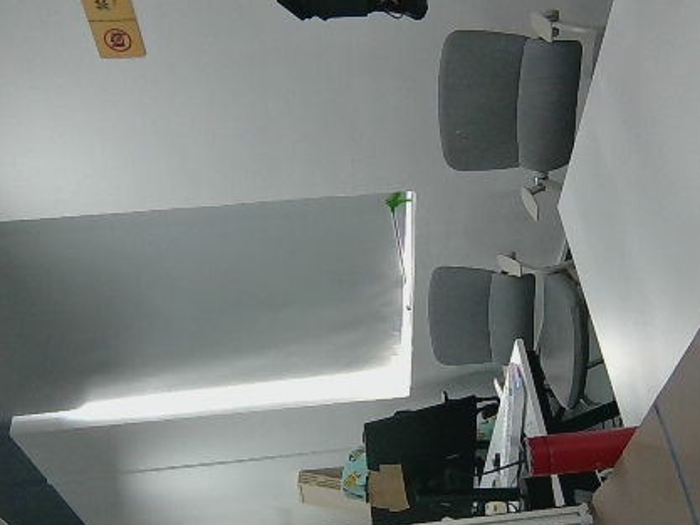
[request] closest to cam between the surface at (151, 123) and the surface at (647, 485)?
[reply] the surface at (647, 485)
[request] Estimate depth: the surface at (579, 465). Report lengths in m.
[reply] roughly 1.21 m
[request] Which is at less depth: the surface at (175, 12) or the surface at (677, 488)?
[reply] the surface at (677, 488)
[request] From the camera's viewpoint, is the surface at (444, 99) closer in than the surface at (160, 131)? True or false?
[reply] true
